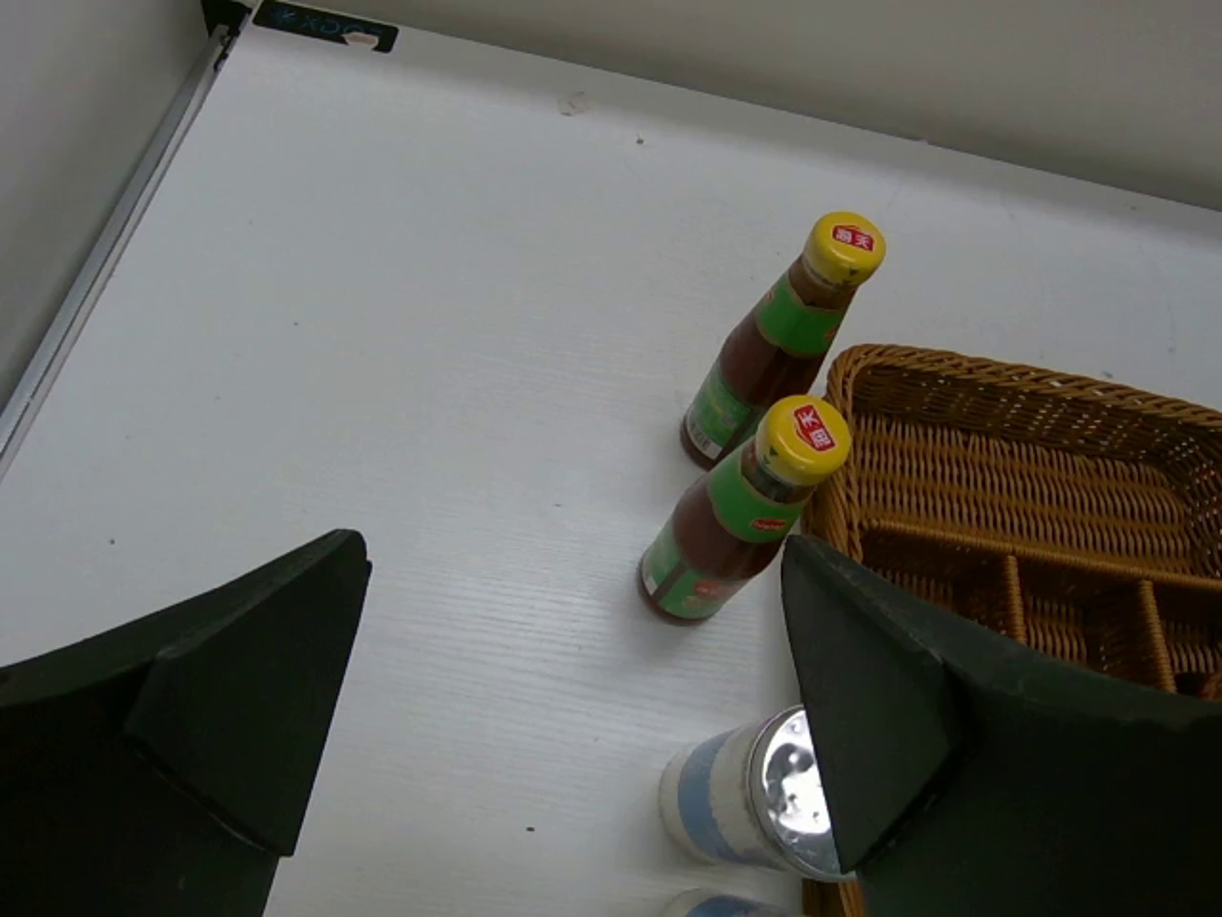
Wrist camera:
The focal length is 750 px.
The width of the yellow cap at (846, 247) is 31 mm.
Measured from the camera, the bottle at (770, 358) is 376 mm away.
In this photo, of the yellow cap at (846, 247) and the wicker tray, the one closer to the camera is the yellow cap.
